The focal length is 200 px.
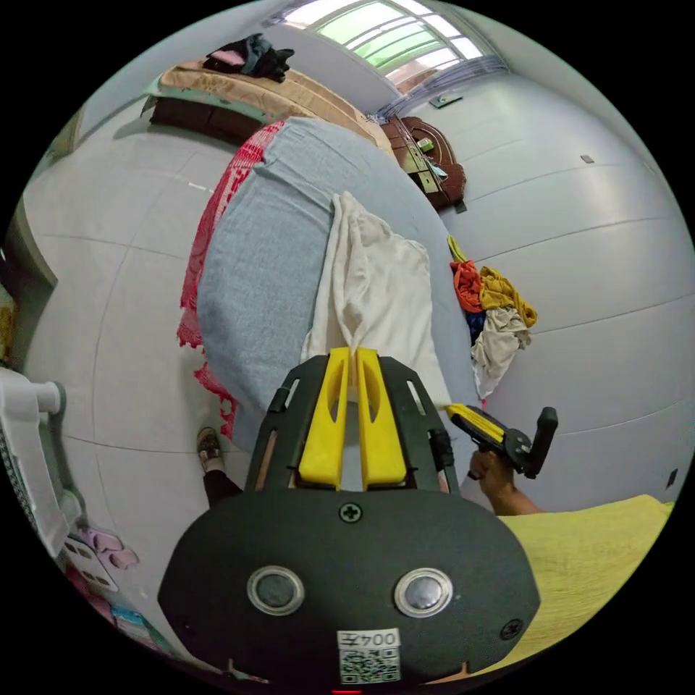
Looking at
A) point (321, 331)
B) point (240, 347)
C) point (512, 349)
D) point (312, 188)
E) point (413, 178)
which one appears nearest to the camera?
point (240, 347)

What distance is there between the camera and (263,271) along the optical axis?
10.00 inches

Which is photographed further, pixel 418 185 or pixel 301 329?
pixel 418 185

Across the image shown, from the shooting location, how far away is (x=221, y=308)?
0.691 feet

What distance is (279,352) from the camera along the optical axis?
255mm

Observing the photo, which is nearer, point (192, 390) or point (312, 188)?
point (312, 188)

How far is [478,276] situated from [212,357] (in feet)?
3.94

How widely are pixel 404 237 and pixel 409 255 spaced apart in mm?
144

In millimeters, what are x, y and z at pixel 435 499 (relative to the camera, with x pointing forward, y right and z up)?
(48, 25, -43)

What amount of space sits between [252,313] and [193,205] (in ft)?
5.08

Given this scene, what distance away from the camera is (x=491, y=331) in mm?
910

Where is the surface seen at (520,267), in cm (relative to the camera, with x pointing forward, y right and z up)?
(116.7, 131.5, 67.5)

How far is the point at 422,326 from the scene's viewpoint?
1.619 ft

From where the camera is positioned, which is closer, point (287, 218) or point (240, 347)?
point (240, 347)

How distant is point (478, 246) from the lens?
4.663 feet

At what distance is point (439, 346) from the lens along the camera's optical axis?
0.62 meters

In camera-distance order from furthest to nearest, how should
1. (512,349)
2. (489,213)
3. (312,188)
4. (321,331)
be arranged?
(489,213) → (512,349) → (312,188) → (321,331)

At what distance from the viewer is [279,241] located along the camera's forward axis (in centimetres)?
27.7

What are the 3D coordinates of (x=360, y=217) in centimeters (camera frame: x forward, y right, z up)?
(37.0, 2.0, 28.5)

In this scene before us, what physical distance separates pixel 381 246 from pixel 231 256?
34.0cm

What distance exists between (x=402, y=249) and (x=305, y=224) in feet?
1.02

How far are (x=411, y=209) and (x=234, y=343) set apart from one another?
938mm

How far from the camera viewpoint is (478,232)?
4.631 feet
